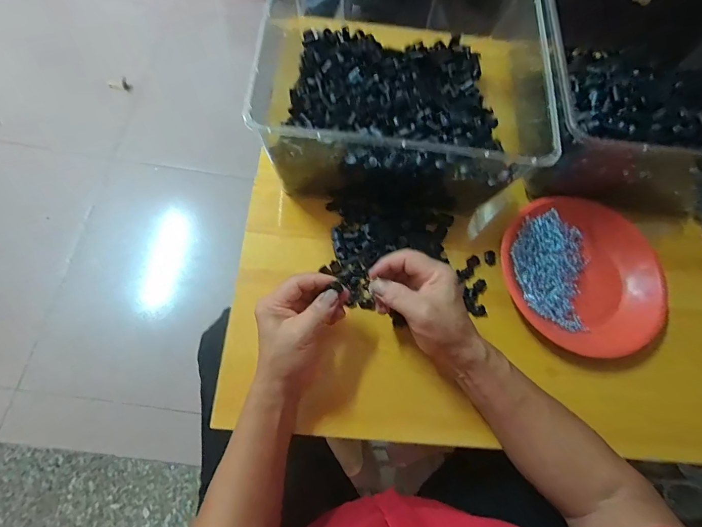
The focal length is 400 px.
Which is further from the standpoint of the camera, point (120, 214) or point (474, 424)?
point (120, 214)

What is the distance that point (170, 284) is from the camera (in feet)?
3.792

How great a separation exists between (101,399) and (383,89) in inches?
32.97

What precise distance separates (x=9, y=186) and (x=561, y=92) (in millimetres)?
1269

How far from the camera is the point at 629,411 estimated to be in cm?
45.3

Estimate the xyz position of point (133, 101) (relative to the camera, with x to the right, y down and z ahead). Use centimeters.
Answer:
(-66.0, -48.8, 118.3)

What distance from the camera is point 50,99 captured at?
115.9cm

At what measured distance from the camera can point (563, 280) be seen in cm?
47.7

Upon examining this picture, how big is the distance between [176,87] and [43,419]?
97.4 cm

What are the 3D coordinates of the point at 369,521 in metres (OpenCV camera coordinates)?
(0.015, 0.216, 0.331)

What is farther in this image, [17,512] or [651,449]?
[17,512]

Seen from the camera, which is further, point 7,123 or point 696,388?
point 7,123

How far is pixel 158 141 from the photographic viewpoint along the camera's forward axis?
1176 mm

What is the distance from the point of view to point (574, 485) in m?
0.362

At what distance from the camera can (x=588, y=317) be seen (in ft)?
1.543

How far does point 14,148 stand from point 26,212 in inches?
7.87

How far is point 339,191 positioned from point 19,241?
3.179ft

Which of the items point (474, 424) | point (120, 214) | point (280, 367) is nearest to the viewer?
point (280, 367)

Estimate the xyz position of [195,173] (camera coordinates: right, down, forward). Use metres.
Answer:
(-0.492, -0.284, 1.243)

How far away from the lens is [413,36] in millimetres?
572

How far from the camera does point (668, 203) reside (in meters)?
0.515

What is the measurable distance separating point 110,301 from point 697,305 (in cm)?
119.8

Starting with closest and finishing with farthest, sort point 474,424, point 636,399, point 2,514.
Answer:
point 474,424 → point 636,399 → point 2,514
